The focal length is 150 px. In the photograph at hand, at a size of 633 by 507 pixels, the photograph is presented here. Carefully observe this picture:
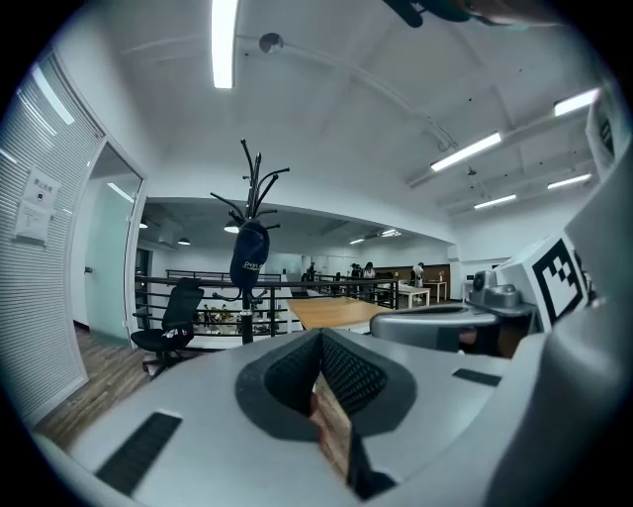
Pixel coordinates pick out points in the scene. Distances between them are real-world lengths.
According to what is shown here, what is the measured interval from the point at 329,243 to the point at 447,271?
482.3cm

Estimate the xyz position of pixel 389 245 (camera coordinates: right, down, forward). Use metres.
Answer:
(3.105, -0.390, 6.119)

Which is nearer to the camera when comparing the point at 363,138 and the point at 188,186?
the point at 188,186

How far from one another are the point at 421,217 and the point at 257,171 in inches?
168.16

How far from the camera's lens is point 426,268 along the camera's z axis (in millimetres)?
5415

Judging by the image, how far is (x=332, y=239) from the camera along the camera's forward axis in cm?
595.7

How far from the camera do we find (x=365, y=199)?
2835 mm

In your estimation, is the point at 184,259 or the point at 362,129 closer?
the point at 362,129

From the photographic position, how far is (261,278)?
269.27 inches

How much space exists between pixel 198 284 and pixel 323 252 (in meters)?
4.73

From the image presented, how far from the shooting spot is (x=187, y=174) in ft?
5.56

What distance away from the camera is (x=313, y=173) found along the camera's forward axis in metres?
2.45

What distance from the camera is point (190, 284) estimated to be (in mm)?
1551

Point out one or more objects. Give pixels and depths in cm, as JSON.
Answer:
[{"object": "bag", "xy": [250, 255], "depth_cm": 53.0}]

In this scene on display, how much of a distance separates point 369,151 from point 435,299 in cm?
569.4

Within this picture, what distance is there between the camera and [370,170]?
2932 millimetres

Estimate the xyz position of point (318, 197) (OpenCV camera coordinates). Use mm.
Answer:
(20, -970, 2462)

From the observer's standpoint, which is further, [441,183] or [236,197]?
[441,183]
